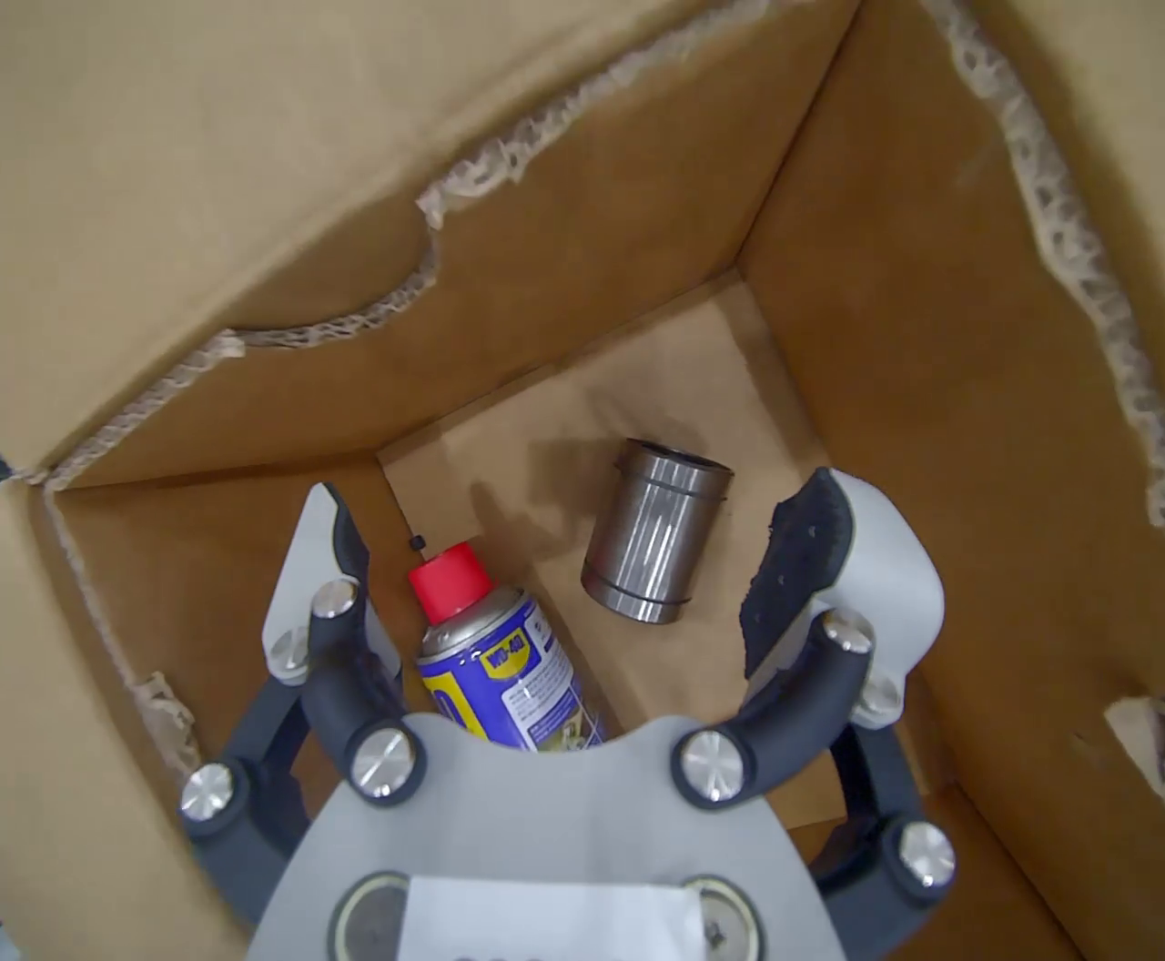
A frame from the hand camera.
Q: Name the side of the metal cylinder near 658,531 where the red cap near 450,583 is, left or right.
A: left
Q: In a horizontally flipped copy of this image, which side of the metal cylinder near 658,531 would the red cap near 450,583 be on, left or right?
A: right
